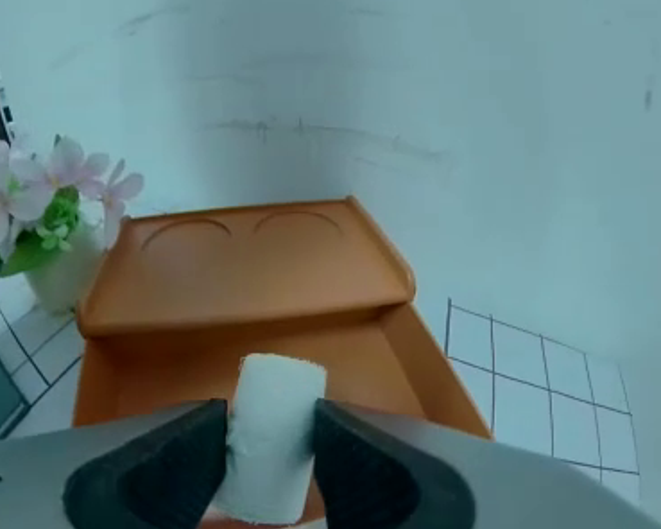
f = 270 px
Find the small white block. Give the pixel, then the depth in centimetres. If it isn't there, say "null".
(278, 400), 11 cm
